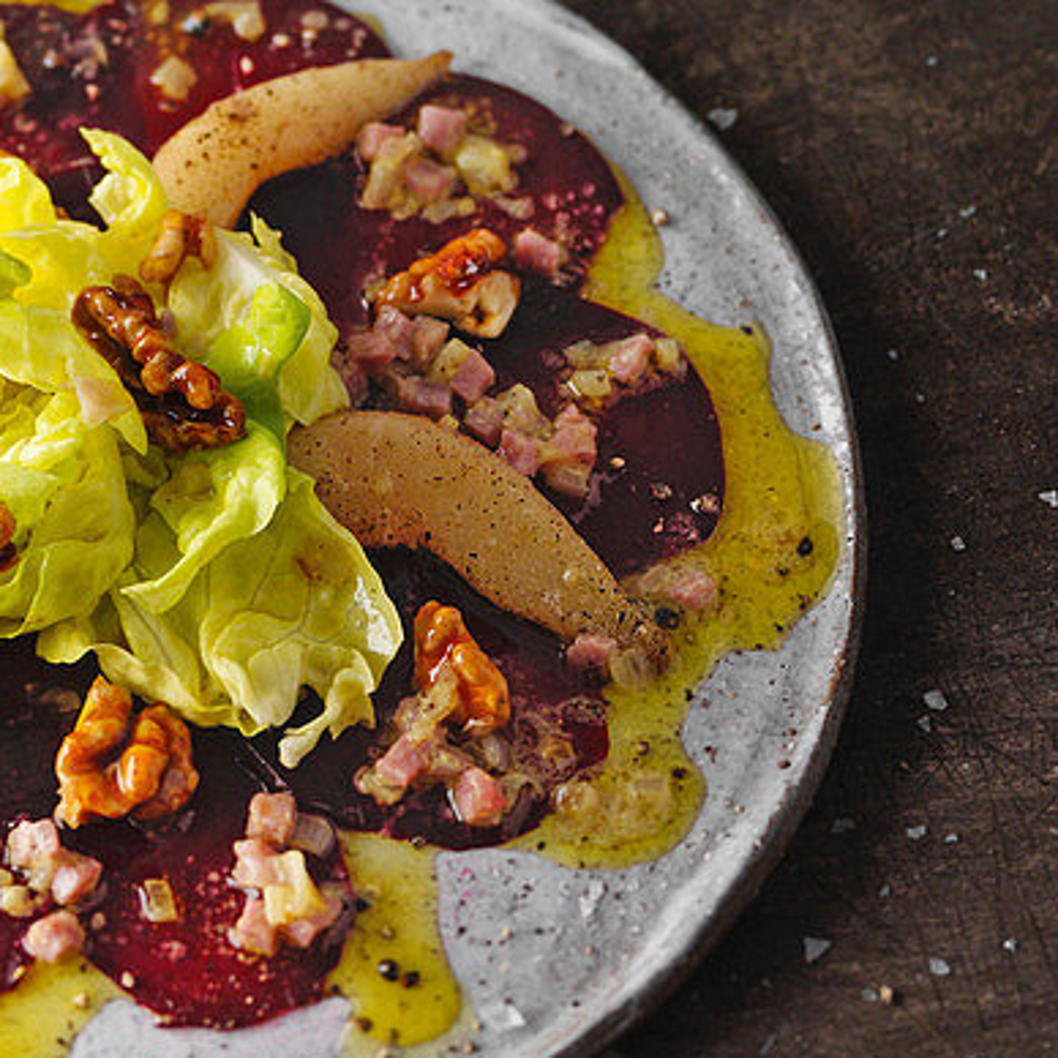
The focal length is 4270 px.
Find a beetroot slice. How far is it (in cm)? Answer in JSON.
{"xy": [394, 244], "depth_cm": 76.0}
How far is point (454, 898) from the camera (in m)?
0.69
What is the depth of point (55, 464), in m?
0.69
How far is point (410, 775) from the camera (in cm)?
70.0
